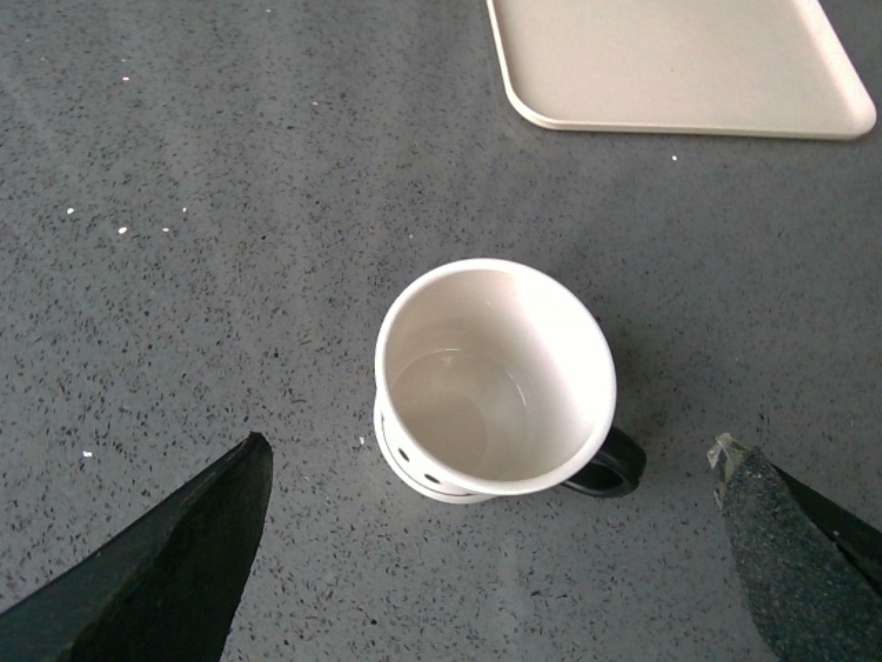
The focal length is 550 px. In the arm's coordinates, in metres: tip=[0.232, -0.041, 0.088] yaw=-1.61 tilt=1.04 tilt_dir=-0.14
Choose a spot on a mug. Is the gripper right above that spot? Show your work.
Mug: pixel (494, 406)
Where the gripper would land: (385, 567)
Offset right in the picture: about 0.049 m
Offset up in the picture: about 0.077 m
Picture right, in the arm's axes = (cos(yaw), sin(yaw)) = (cos(-1.61), sin(-1.61)) = (-0.039, -0.999)
Picture up, in the arm's axes = (-sin(yaw), cos(yaw)) = (0.999, -0.039)
Move = offset right * picture right + offset up * picture up = 0.049 * (-0.039, -0.999) + 0.077 * (0.999, -0.039) = (0.075, -0.052) m
Goal = tip + move = (0.232, -0.041) + (0.075, -0.052) = (0.307, -0.093) m
Length of the move = sqrt(0.075^2 + (-0.052)^2) = 0.091 m
Lined up (within 0.02 m)? 0.091 >= 0.02, so no
